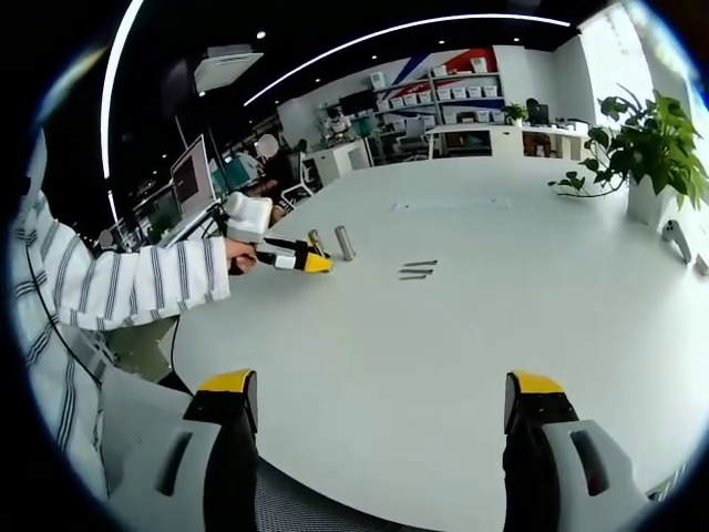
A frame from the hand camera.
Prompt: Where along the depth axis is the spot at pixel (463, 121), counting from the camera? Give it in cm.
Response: Close to 378.0 cm.

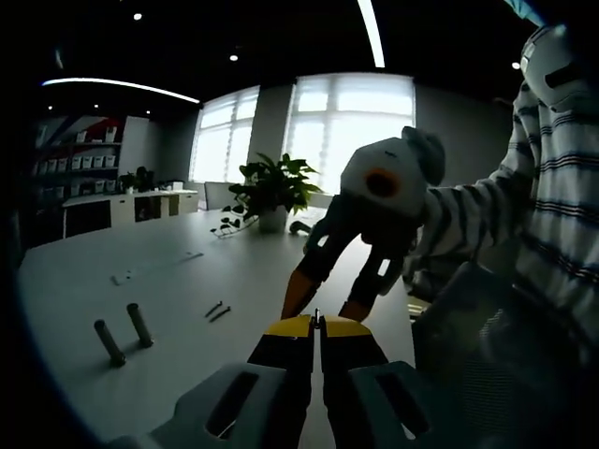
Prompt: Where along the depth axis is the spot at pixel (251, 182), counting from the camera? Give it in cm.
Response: Close to 85.0 cm.

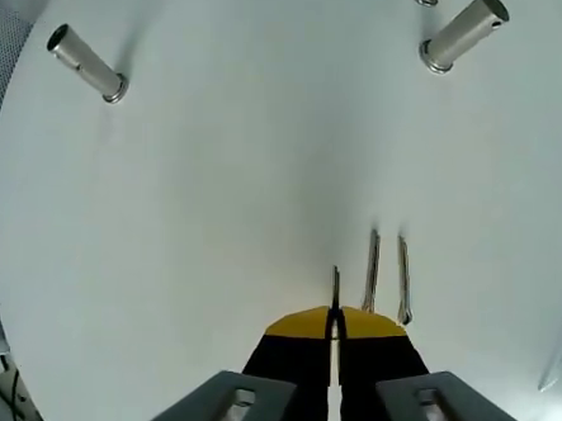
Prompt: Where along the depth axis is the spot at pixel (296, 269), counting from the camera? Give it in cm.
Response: Close to 13.4 cm.

